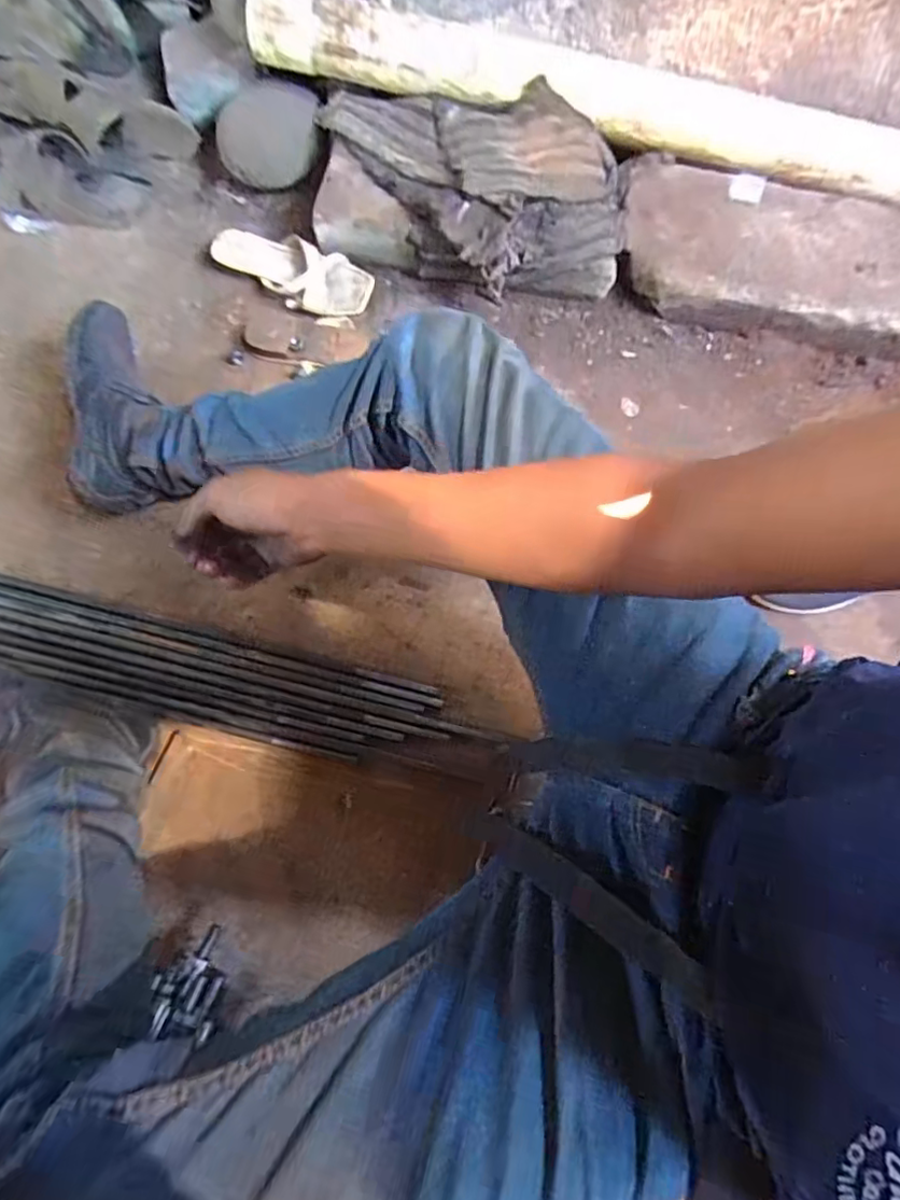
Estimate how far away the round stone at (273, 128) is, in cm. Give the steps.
Opposite edges: (267, 79), (267, 192)
Physical size ~ 17.0 cm
Size in pixels = 192 - 79 = 113 px
Focal length ~ 630 px
Depth = focal length * physical size / size in pixels = 630 * 17.0 / 113 = 94.8 cm
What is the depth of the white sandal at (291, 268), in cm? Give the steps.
Opposite edges: (212, 240), (369, 303)
Physical size ~ 24.1 cm
Size in pixels = sqrt((369 - 212)**2 + (303 - 240)**2) = 169 px
Depth = focal length * physical size / size in pixels = 630 * 24.1 / 169 = 89.8 cm
